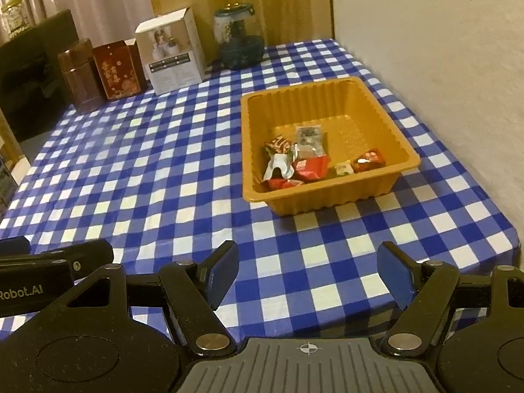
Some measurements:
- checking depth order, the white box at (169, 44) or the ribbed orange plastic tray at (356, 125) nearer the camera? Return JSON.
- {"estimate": "ribbed orange plastic tray"}
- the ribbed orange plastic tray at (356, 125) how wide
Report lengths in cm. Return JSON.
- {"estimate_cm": 21.3}
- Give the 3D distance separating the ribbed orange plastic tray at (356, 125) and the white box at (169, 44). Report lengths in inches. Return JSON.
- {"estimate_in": 19.5}
